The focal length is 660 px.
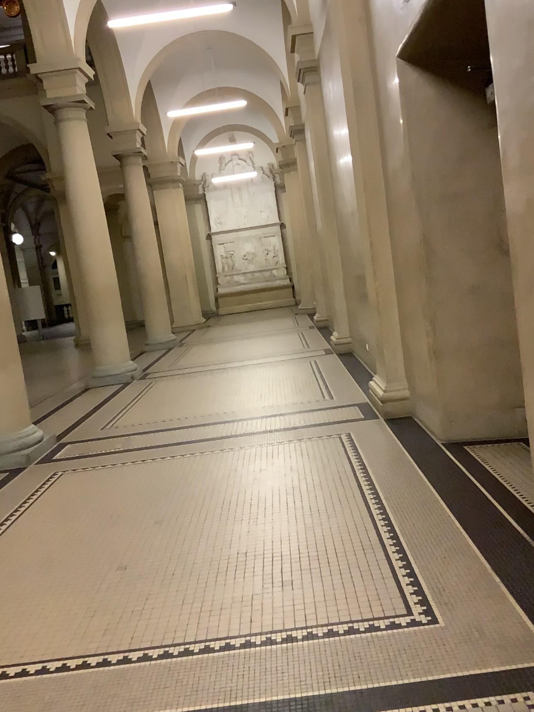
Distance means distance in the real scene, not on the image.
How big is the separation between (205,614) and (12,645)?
0.81 metres

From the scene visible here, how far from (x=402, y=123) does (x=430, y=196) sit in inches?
21.3

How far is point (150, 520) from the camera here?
4.02 m

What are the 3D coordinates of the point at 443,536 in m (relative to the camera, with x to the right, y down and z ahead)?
(0.86, 0.88, 3.26)

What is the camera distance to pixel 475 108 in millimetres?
4393

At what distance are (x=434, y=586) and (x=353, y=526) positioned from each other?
2.54 feet

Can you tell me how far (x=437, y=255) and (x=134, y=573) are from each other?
2873 mm

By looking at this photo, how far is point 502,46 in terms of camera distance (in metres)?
2.53

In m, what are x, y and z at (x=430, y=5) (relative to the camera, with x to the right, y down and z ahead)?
(0.87, -1.87, 3.48)

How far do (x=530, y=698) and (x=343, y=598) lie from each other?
2.91 feet

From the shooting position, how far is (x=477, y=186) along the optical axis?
4.52 meters

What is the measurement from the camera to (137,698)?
7.64 feet

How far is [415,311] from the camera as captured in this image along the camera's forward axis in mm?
4924

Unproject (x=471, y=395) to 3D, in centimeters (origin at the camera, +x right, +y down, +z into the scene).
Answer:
(146, 28, 476)

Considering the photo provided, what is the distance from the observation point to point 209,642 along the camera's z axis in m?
2.62

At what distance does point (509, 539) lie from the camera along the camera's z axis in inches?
122

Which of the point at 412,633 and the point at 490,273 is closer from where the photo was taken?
the point at 412,633

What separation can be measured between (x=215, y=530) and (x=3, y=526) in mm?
1462

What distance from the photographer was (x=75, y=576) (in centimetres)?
339
